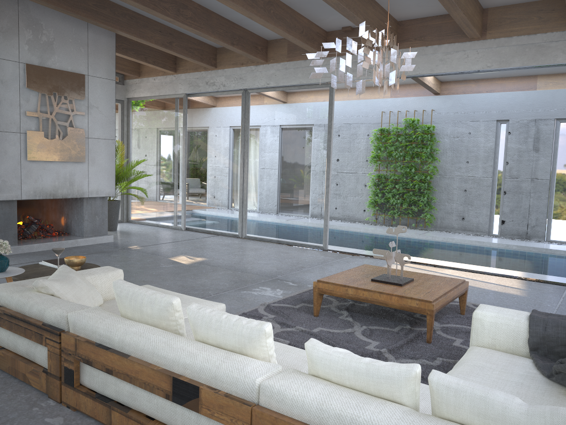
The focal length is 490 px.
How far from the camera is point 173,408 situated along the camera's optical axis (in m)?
2.25

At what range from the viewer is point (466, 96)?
35.2 ft

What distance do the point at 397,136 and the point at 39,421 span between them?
10.2 metres

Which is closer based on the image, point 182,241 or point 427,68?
point 427,68

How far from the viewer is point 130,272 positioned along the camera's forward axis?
19.9 feet

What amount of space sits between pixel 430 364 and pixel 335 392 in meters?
1.87

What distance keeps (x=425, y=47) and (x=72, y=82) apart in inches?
206

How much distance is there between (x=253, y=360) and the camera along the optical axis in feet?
6.96

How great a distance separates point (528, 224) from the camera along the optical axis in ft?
33.3

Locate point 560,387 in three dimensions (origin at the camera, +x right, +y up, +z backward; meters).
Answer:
(1.41, -0.88, -2.48)

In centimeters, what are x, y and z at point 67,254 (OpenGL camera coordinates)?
(-312, -60, -709)

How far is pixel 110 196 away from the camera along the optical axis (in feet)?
26.8

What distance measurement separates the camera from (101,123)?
26.0ft

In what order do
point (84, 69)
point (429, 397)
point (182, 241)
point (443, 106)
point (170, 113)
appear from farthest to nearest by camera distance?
1. point (443, 106)
2. point (170, 113)
3. point (182, 241)
4. point (84, 69)
5. point (429, 397)

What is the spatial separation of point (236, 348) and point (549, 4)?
236 inches

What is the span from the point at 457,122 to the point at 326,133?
4.27m

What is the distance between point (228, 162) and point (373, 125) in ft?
14.4

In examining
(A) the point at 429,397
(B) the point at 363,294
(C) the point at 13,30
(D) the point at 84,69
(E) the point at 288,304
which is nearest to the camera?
(A) the point at 429,397

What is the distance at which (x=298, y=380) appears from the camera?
1.95 m

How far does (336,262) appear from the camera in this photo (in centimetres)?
715

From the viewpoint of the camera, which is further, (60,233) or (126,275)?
(60,233)

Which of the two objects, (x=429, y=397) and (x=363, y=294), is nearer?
(x=429, y=397)

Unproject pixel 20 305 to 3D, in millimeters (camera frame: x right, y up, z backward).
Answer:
(-1613, -568, -3009)
